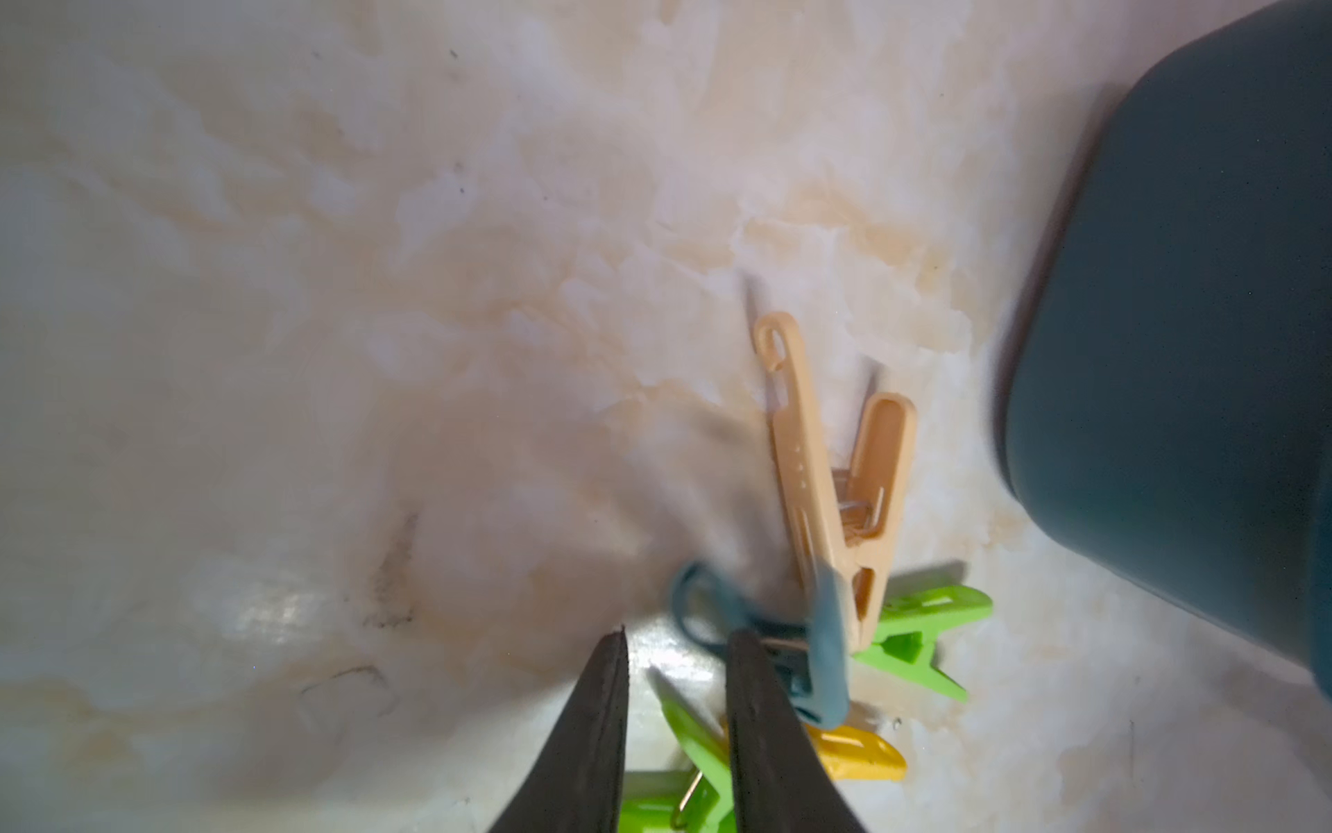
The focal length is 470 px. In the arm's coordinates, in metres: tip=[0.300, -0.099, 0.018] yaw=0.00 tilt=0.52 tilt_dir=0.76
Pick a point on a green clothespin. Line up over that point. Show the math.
Green clothespin: at (918, 617)
Spot straight below the gripper: (658, 650)
Error right in the image: about 0.067 m
Error up in the image: about -0.003 m
Image right, in the arm's axes = (cos(yaw), sin(yaw)) = (cos(0.00), sin(0.00)) = (1.000, 0.000)
Image up, in the arm's axes = (-sin(yaw), cos(yaw)) = (0.000, 1.000)
Move = error right * image right + error up * image up = 0.067 * (1.000, 0.000) + (-0.003) * (0.000, 1.000) = (0.067, -0.003) m
Goal = tip + move = (0.300, -0.099) + (0.067, -0.003) = (0.367, -0.102) m
Distance to move = sqrt(0.067^2 + (-0.003)^2) = 0.067 m
Lined up already (within 0.02 m)? 0.067 >= 0.02, so no
